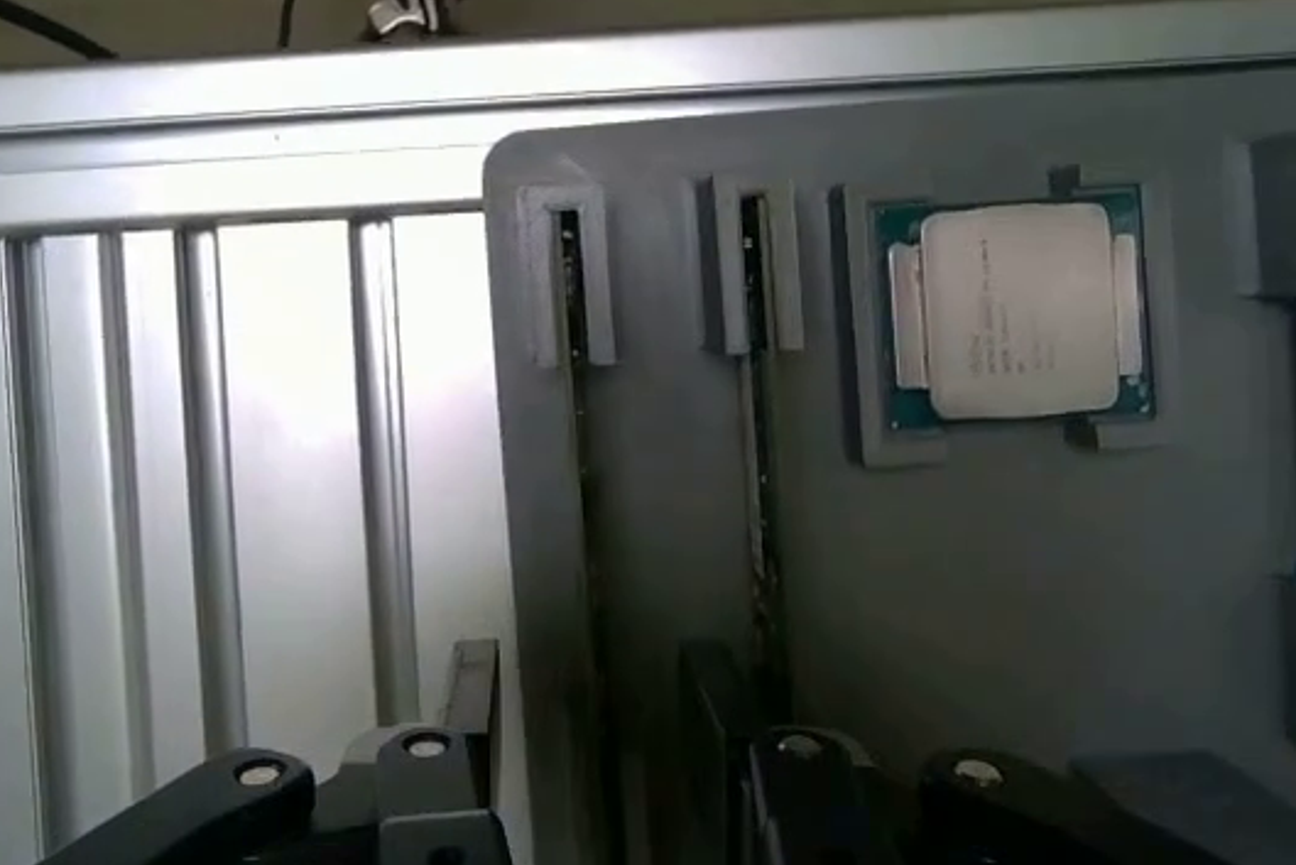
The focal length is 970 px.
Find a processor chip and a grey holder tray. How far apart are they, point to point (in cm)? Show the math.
Processor chip: pixel (1013, 312), depth ≈ 19.0 cm
Grey holder tray: pixel (1008, 638), depth ≈ 20.4 cm
Offset in the image plane ≈ 7.0 cm
Depth offset = 20.4 - 19.0 = 1.4 cm
Straight-line distance = √(offset in the image plane² + depth offset²) = √(7.0² + 1.4²) = 7.1 cm
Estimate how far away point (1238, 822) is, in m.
0.179
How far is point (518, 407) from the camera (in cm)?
20.6
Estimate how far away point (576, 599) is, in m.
0.201
